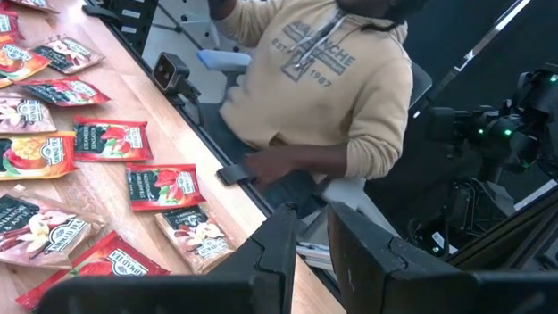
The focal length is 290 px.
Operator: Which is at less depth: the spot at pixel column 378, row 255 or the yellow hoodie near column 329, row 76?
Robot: The spot at pixel column 378, row 255.
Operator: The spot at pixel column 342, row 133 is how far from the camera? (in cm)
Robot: 55.0 cm.
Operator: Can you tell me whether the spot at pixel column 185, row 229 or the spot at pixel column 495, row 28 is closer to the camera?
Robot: The spot at pixel column 185, row 229.
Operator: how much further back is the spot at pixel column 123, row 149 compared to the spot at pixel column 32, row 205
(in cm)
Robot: 8.8 cm.
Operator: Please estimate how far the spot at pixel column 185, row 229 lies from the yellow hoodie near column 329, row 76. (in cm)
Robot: 36.5 cm.
